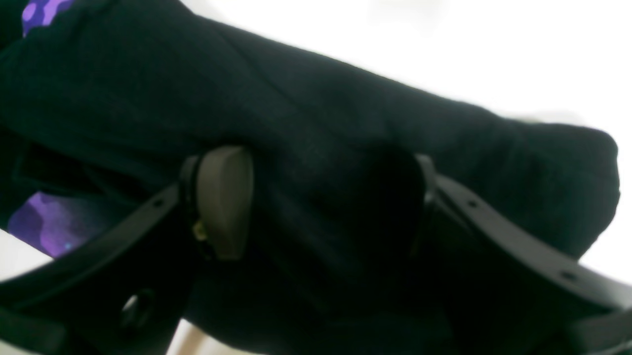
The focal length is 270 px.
(1) Camera distance of point (486, 66)?
Options: 2.7 inches | 1.4 inches | 5.3 inches | 0.7 inches
Solution: 5.3 inches
(2) What's the depth of point (467, 24) in this frame?
Options: 15.4 inches | 5.3 inches | 3.1 inches | 9.0 inches
Solution: 5.3 inches
(3) Tell me the distance from the camera to point (147, 69).
Options: 7.6 inches | 2.5 inches | 13.3 inches | 4.3 inches
Solution: 4.3 inches
(4) What's the depth to point (460, 119)?
Options: 0.5 inches | 1.0 inches | 2.1 inches | 4.4 inches
Solution: 4.4 inches
(5) Compare point (544, 203) with point (479, 46): which one is closer to the camera?
Options: point (544, 203) | point (479, 46)
Solution: point (544, 203)
(6) Compute the depth of point (411, 114) in camera coordinates.
Options: 2.1 inches | 9.2 inches | 4.4 inches
Solution: 4.4 inches
